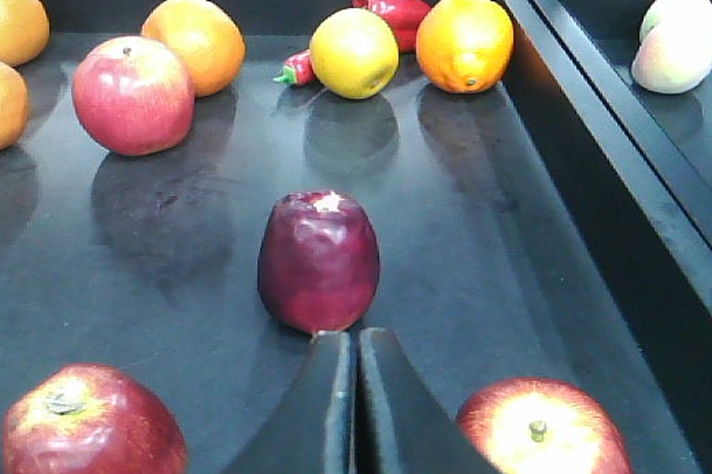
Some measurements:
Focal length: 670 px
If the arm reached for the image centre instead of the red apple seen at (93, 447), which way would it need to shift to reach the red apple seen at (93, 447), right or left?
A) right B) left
B) left
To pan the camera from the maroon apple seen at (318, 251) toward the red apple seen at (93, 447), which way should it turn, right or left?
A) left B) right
A) left
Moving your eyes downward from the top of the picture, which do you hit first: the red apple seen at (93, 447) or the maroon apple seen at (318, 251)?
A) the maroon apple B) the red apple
A) the maroon apple
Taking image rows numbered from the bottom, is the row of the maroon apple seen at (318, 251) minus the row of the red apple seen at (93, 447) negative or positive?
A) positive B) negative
A) positive
